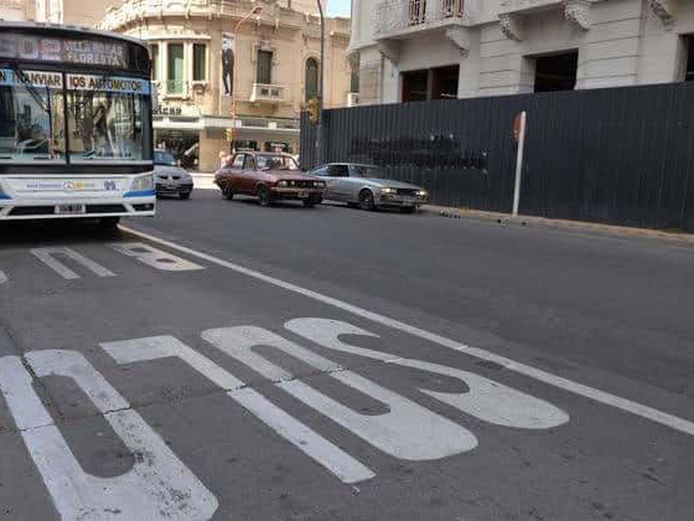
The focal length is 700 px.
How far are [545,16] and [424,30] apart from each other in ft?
16.9

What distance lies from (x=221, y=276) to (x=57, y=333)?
3.03 metres

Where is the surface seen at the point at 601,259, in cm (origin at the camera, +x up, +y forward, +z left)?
(1, 1221, -438)

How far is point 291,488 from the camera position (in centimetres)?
347

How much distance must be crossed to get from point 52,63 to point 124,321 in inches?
235

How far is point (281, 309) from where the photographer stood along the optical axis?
7.21m

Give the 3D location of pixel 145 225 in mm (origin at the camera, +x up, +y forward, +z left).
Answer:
(733, 14457, 4180)

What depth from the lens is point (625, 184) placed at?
18320mm

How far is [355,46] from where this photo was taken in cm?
3249

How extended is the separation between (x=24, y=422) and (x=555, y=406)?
3368mm

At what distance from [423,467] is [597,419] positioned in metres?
1.40

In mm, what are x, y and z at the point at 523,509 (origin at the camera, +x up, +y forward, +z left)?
(-1169, 3328, -830)

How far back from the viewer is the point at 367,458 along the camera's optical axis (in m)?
3.81

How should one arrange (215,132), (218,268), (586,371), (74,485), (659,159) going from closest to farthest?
(74,485), (586,371), (218,268), (659,159), (215,132)

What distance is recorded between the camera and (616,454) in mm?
3970

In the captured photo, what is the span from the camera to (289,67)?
51681mm

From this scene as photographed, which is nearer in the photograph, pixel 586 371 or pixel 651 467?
pixel 651 467

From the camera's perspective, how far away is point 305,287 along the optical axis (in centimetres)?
841

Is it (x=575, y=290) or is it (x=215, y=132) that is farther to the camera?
(x=215, y=132)

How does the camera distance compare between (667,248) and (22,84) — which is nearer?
(22,84)

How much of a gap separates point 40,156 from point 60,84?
117cm

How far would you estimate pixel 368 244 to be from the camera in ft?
41.9

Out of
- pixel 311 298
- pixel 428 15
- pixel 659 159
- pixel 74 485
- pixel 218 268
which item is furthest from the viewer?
pixel 428 15
